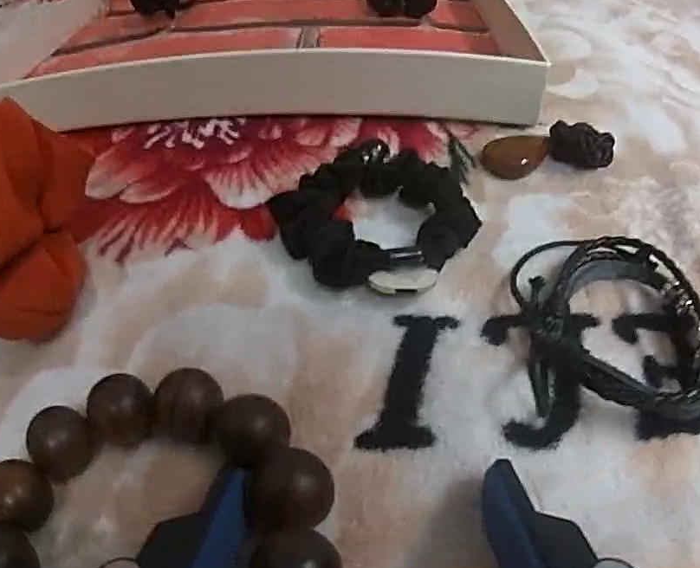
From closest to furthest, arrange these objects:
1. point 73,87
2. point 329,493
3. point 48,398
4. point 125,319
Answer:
point 329,493 → point 48,398 → point 125,319 → point 73,87

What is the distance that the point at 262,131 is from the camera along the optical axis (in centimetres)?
24.2

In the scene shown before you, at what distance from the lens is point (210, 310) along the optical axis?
0.16 m

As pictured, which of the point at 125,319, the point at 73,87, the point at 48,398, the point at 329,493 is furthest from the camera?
the point at 73,87

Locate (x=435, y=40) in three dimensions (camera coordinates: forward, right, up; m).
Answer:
(0.312, 0.053, 0.156)

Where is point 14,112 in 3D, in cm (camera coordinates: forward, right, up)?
(12.5, -9.6, 5.1)

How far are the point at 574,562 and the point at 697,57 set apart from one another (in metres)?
0.40

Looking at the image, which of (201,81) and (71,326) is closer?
(71,326)

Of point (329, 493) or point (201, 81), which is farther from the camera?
point (201, 81)

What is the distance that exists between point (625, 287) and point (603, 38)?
0.833 ft

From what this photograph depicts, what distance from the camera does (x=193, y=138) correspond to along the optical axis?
0.784 ft

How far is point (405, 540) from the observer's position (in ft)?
0.36

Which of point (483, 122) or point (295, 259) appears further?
point (483, 122)

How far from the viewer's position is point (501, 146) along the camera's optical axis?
8.80 inches

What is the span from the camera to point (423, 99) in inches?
9.23

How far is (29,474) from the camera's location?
0.11m

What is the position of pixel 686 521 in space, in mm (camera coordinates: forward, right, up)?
(105, 85, -58)

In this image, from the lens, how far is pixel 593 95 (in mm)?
263

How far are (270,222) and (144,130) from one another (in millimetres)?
110

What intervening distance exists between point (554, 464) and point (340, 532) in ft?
0.18

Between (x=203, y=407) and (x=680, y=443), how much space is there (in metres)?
0.13

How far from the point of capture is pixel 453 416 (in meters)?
0.14

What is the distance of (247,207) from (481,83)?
0.390ft
